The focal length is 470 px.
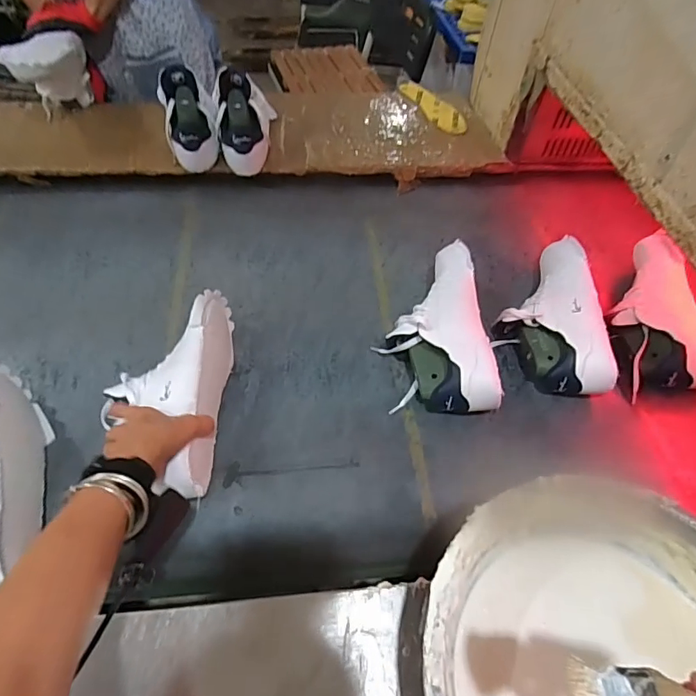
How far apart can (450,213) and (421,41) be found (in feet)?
2.19

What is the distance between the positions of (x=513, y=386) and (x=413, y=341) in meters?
0.16

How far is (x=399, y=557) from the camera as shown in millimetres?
507

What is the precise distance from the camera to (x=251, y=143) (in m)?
0.85

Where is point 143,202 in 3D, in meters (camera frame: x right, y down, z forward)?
(-0.372, -0.265, 0.861)

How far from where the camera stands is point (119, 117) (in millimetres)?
985

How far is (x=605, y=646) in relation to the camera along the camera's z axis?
42.8cm

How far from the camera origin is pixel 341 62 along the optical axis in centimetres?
141.2

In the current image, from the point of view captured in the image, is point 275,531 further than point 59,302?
No

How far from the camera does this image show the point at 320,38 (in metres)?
1.66

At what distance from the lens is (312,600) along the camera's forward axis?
0.46 m

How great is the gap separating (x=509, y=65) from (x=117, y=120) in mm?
793

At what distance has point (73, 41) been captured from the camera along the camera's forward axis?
0.89 metres

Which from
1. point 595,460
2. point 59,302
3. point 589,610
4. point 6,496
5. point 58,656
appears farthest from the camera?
point 59,302

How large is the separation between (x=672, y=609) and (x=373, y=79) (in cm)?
140.7

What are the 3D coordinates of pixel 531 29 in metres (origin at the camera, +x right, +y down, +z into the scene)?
(0.320, -0.555, 0.825)

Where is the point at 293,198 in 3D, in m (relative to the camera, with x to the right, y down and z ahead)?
(-0.102, -0.280, 0.891)

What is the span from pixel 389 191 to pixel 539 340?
0.44 meters

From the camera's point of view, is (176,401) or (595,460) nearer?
(176,401)

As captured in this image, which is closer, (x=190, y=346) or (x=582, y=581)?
(x=582, y=581)

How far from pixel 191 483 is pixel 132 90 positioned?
0.98m

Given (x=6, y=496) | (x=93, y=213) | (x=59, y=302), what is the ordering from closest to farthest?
(x=6, y=496) → (x=59, y=302) → (x=93, y=213)

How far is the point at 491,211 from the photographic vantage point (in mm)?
931
